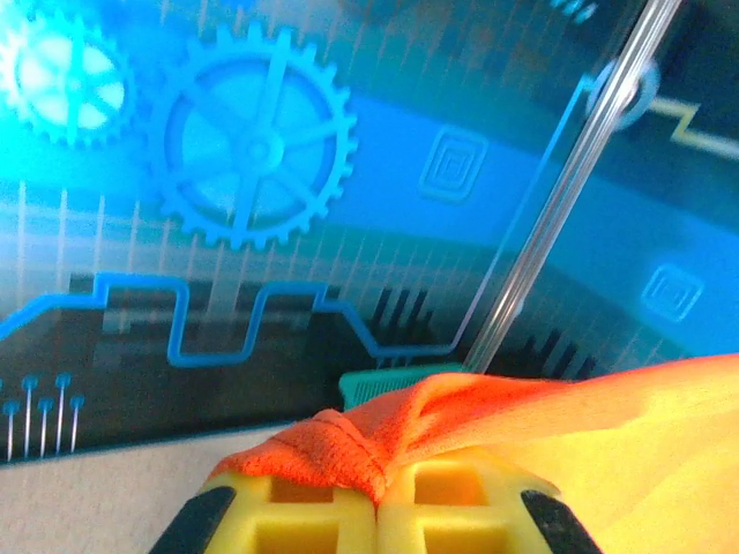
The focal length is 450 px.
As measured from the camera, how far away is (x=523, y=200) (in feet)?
2.823

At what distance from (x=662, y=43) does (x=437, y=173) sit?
0.450m

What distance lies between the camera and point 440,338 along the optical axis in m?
0.963

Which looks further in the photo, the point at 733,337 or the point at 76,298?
the point at 733,337

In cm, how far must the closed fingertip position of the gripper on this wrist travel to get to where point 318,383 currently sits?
78.5

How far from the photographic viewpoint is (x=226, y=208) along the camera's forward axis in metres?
0.600

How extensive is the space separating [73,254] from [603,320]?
0.840 meters

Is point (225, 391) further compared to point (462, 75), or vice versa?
point (225, 391)

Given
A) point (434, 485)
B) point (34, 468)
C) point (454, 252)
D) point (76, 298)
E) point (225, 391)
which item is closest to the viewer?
point (434, 485)

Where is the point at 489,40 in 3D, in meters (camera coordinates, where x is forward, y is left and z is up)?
(0.658, -0.176, 0.347)

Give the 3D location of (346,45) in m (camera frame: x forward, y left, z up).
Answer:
(0.568, 0.028, 0.293)

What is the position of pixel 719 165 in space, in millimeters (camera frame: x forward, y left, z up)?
(683, -539, 170)

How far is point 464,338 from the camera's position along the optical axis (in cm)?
100.2

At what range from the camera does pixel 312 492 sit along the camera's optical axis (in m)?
0.070

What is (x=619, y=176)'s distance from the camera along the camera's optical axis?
0.805 meters

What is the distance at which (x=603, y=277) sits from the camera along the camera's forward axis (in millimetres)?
821

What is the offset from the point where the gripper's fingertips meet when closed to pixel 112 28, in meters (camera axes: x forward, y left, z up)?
(0.355, 0.260, 0.285)

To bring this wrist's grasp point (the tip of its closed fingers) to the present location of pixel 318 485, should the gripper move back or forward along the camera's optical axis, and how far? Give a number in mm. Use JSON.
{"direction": "back", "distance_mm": 23}

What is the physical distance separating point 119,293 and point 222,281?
0.436ft

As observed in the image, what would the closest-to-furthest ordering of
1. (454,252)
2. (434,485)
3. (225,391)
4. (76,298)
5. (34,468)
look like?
(434,485), (76,298), (34,468), (225,391), (454,252)

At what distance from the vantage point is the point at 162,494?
642mm

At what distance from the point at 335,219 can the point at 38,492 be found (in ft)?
1.793

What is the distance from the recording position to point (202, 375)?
71.5cm

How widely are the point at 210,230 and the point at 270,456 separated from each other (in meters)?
0.577

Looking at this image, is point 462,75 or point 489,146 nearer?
point 462,75

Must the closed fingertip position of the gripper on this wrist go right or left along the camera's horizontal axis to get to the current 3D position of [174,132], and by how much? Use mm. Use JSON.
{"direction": "left", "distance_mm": 230}
